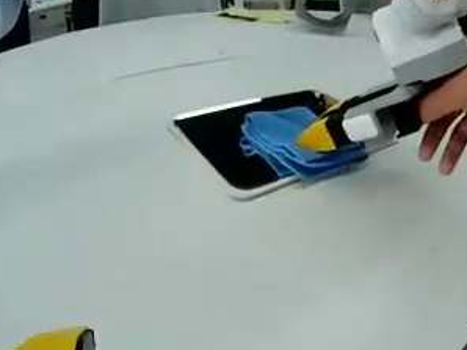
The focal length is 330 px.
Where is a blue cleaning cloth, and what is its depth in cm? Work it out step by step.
Pixel: (271, 134)
Endpoints: (248, 113), (340, 172)
Span in pixels = sqrt((340 - 248)^2 + (172 - 113)^2) = 109 px
Actual span ≈ 11.8 cm
Depth = focal length * actual span / span in pixels = 330 * 11.8 / 109 = 35.7 cm
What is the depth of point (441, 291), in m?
0.22
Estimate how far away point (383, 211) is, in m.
0.29
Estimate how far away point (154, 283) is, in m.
0.21
